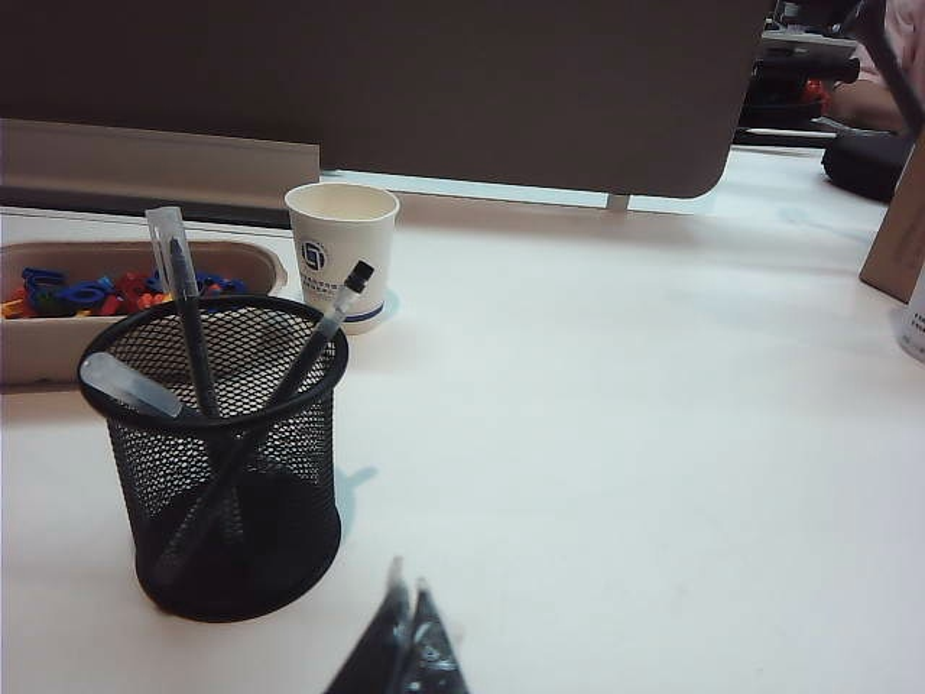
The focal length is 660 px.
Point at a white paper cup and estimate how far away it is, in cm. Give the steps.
Pixel: (328, 239)
Edge pixels: (296, 249), (387, 264)
Size in pixels = sqrt((387 - 296)**2 + (264 - 249)**2) = 92 px
Real size ~ 5.8 cm
Distance = focal length * real size / size in pixels = 660 * 5.8 / 92 = 41.6 cm
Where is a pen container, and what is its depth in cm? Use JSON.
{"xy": [268, 548], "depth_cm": 25.0}
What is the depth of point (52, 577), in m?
0.263
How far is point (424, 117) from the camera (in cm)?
66.7
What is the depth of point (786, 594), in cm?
28.8
